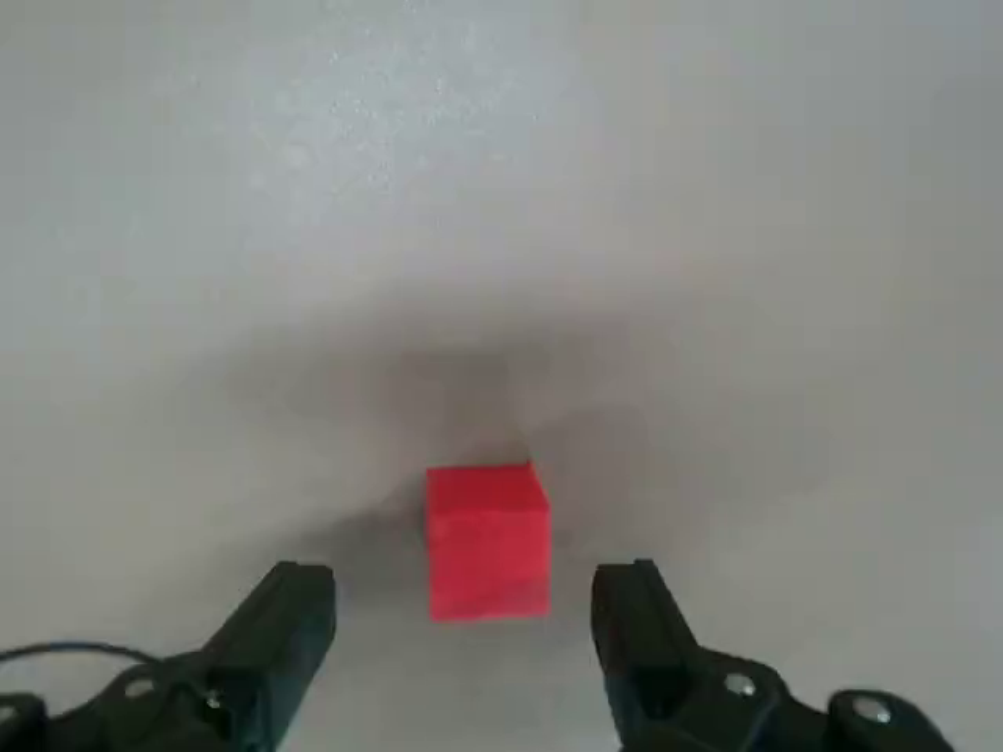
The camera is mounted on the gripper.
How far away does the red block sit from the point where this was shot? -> The camera is 16.7cm from the red block.
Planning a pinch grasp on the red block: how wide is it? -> I'd put it at 3.4cm.
